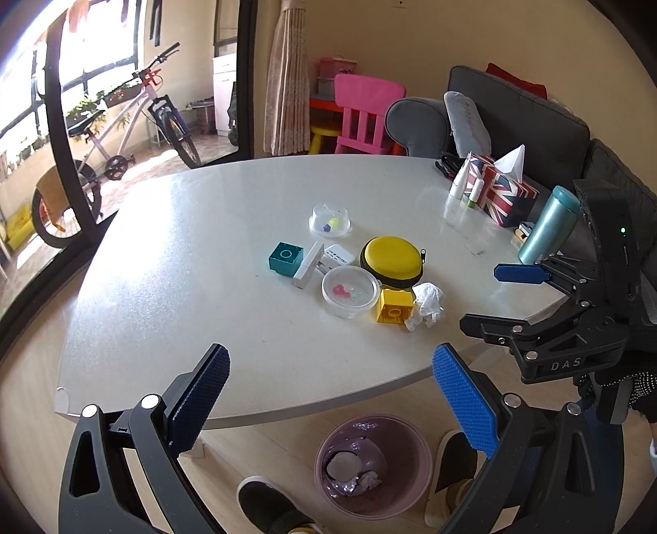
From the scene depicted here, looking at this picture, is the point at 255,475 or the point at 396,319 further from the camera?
the point at 255,475

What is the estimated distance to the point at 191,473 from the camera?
42.3 cm

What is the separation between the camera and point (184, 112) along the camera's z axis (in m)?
1.87

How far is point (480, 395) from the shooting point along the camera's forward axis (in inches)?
2.76

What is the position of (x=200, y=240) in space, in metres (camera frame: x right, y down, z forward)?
(-0.192, -0.055, 0.330)

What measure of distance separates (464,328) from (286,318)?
6.76 inches

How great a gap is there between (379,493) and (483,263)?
55.3cm

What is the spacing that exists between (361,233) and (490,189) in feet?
1.09

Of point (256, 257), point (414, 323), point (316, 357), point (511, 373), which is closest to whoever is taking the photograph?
point (316, 357)

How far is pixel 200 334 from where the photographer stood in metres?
0.23

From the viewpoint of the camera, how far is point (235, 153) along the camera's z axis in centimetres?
140.2

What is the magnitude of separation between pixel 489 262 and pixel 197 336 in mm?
425

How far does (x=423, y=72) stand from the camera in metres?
1.13

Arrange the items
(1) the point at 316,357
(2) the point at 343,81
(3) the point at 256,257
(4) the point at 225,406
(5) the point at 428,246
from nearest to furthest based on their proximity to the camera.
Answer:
(4) the point at 225,406 < (1) the point at 316,357 < (3) the point at 256,257 < (5) the point at 428,246 < (2) the point at 343,81

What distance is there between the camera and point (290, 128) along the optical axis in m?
1.27

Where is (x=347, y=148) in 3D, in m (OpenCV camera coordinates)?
(0.084, -0.719, 1.270)

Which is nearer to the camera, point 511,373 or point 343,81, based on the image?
point 511,373

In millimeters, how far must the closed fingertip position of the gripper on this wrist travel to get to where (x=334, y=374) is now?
106

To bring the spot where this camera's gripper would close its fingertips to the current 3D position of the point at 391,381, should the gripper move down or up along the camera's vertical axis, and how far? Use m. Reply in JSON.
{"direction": "down", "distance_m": 0.063}

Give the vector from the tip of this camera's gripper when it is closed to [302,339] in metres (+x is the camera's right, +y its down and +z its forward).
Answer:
(-0.029, 0.025, 0.113)

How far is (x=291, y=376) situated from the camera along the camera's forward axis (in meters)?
0.22

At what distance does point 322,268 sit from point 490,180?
0.42 metres

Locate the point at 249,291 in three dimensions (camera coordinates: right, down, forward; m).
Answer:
(-0.094, 0.014, 0.277)

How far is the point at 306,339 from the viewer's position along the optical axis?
0.24 meters

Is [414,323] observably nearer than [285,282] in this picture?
Yes

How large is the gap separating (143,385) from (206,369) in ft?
0.60

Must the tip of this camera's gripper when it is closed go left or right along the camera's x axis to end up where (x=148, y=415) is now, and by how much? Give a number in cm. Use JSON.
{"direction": "left", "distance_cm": 5.8}
